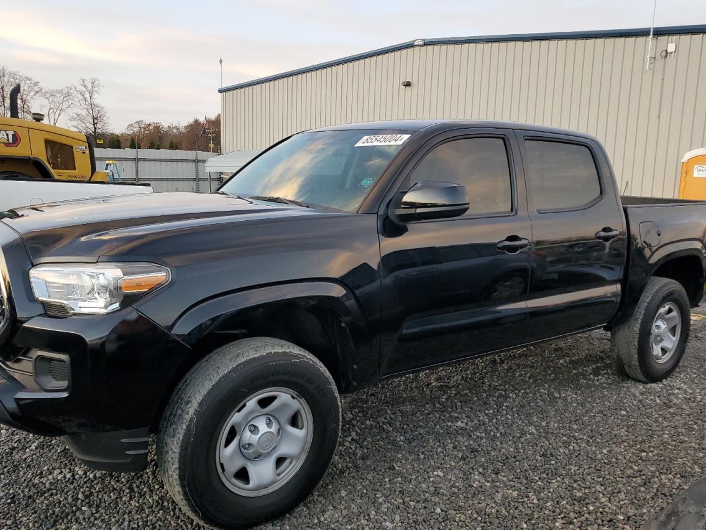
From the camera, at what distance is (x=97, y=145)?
29421 millimetres

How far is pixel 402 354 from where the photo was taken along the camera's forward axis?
2.91 metres

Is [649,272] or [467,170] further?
[649,272]

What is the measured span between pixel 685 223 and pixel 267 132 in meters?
22.1

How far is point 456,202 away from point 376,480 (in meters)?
1.42

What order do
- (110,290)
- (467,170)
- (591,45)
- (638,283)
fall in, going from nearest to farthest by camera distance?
(110,290), (467,170), (638,283), (591,45)

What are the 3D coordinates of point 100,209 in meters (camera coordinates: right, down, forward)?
(-1.16, -0.25, 2.65)

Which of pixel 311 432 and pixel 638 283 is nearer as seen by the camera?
pixel 311 432

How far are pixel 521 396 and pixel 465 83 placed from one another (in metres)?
15.8

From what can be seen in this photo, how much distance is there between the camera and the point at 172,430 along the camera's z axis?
218cm

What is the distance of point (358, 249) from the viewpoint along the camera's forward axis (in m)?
2.66

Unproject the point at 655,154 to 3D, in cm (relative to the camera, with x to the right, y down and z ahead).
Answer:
(799, -291, 1547)

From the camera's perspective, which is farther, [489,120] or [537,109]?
[537,109]

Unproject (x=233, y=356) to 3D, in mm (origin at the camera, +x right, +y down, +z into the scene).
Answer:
(-473, 363, 2275)

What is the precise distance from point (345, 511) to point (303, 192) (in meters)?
1.64

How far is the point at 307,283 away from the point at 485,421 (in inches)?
68.5

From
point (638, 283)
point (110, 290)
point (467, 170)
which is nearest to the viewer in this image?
point (110, 290)

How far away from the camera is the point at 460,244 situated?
3.01 m

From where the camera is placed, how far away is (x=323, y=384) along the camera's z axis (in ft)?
8.13

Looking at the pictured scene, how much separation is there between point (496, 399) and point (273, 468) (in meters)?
2.00

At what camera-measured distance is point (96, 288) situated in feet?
6.80

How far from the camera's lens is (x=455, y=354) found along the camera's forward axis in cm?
317

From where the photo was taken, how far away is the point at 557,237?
3485mm
